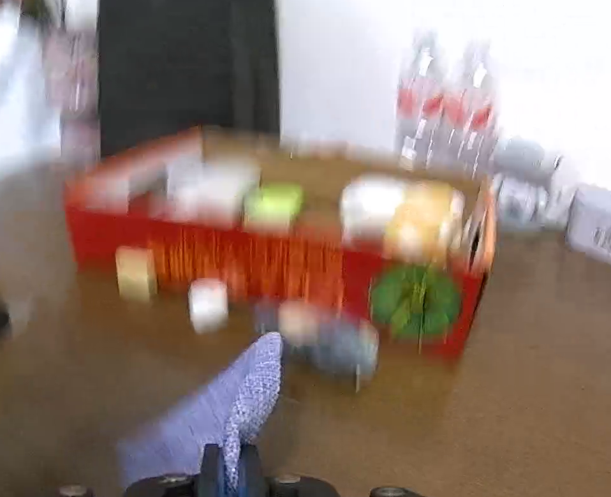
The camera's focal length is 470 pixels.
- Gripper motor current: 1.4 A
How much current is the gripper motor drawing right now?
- 1.4 A
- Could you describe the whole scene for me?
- A shallow red box with an orange and green design sits on a brown surface, holding several pale, green and yellowish items. A few small objects lie in front of it, and the gripper holds a bluish-purple cloth in the foreground. Clear bottles stand near a white wall behind, and the picture is blurred.
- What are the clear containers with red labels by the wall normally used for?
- Holding drinks
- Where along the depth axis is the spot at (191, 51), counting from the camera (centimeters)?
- Roughly 56 cm.
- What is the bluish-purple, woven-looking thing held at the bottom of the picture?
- A piece of cloth
